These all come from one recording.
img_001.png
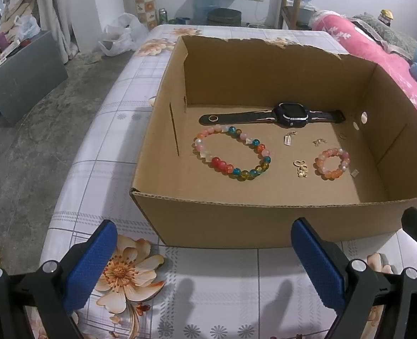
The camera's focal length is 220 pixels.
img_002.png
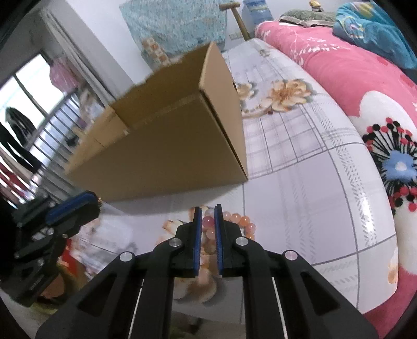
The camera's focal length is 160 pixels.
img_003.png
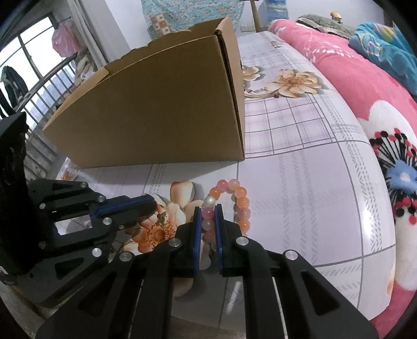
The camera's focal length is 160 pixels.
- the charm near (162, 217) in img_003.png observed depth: 14.3 centimeters
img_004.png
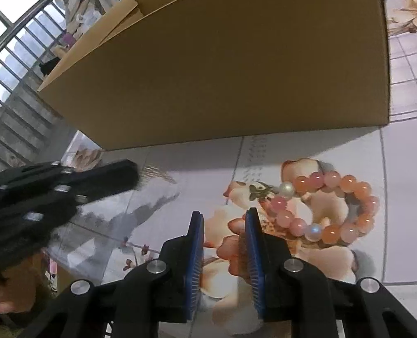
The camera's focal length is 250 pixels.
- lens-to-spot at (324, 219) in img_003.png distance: 8.8 centimeters
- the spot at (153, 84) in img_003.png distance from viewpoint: 8.8 centimeters
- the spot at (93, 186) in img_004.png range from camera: 14.1 centimeters
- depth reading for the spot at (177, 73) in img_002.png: 26.9 centimeters
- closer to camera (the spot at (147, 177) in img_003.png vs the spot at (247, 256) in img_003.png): The spot at (247, 256) in img_003.png
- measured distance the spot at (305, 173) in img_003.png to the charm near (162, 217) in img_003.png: 13.3 centimeters
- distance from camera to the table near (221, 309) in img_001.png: 17.2 centimeters
